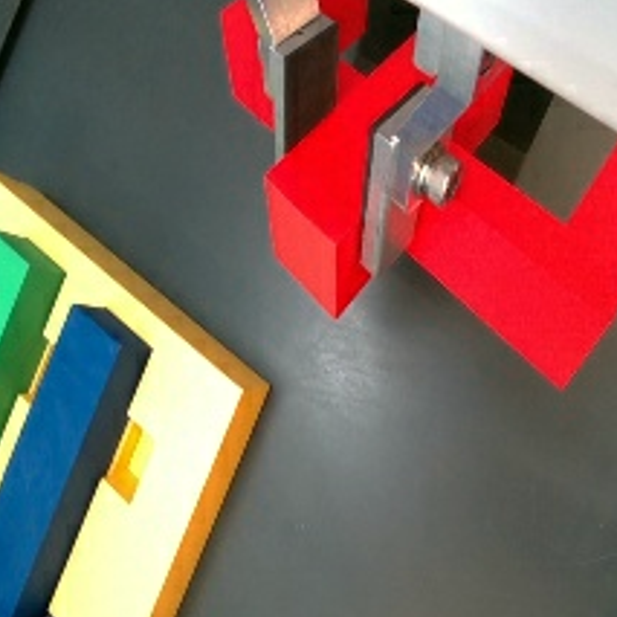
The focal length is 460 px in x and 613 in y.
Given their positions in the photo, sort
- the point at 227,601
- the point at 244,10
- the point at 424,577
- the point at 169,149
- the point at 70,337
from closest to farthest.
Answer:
the point at 244,10, the point at 70,337, the point at 424,577, the point at 227,601, the point at 169,149

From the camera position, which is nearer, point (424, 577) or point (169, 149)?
point (424, 577)

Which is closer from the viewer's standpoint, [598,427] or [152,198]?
[598,427]

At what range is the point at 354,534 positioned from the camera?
289 mm

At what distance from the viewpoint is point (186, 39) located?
0.340 metres

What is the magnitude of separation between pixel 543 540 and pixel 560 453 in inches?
1.55

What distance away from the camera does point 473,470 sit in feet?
0.902

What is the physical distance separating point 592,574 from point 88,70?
0.437m

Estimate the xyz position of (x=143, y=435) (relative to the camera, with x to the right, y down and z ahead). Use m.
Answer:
(-0.109, 0.063, 0.302)

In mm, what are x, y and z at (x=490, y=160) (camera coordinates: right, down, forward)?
(112, -68, 275)

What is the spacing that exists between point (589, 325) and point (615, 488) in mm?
175

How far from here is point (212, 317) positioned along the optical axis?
0.321 metres

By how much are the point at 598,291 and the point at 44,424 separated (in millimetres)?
267

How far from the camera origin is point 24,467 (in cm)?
25.4

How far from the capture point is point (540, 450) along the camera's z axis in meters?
0.267

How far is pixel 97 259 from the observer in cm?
29.9

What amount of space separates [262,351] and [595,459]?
208 mm

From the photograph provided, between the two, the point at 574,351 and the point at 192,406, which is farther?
the point at 192,406

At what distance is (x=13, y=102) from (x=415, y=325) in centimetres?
35.5

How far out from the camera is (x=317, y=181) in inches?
5.85

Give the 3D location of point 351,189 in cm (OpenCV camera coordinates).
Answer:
(1.4, -2.9, 14.8)

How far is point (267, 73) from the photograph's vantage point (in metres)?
0.152

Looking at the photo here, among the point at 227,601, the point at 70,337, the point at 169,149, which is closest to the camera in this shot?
the point at 70,337
